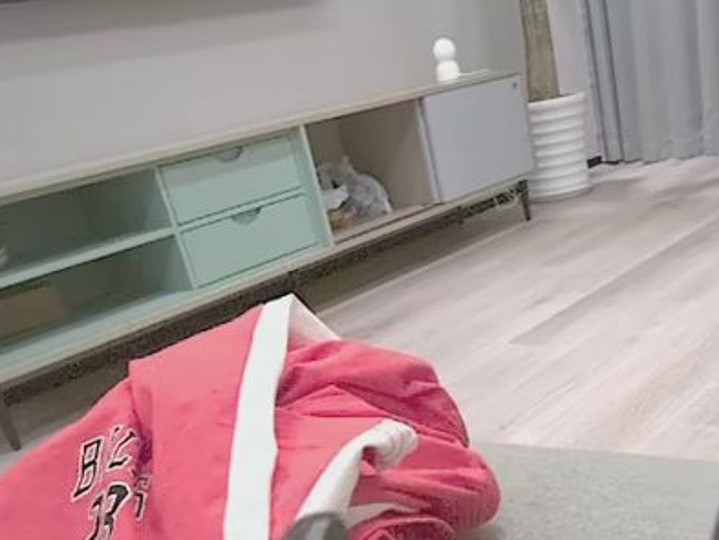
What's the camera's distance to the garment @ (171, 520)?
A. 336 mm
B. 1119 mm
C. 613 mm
A. 336 mm

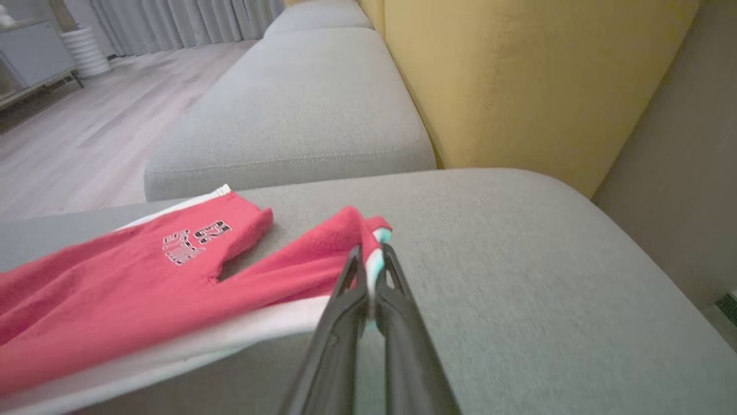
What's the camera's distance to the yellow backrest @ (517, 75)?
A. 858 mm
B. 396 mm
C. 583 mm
B. 396 mm

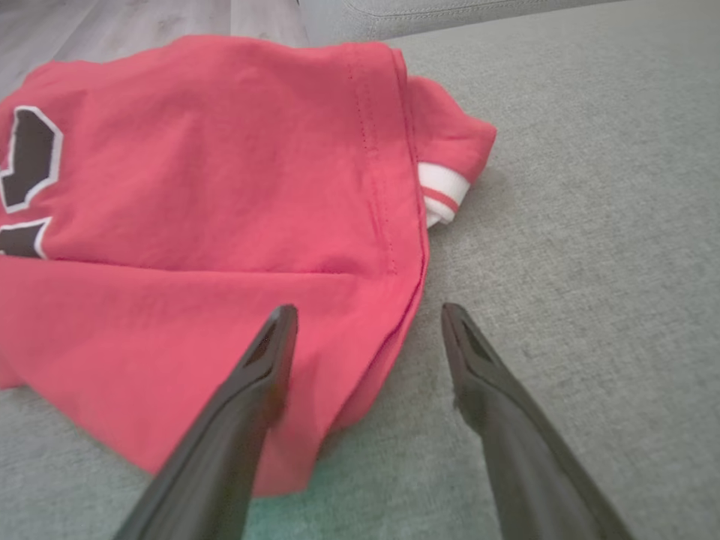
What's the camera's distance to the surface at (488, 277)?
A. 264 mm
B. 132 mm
B. 132 mm

